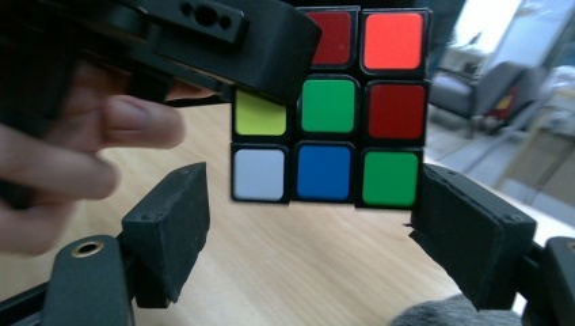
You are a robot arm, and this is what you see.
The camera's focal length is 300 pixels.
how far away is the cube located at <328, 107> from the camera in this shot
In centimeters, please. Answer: Approx. 8.6 cm
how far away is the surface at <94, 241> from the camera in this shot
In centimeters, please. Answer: Approx. 7.5 cm
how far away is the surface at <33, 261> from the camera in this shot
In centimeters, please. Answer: Approx. 19.9 cm
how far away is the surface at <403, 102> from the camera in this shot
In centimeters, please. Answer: Approx. 7.8 cm
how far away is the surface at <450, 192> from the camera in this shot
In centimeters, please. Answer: Approx. 9.3 cm
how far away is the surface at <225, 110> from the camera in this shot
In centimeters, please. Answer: Approx. 50.9 cm
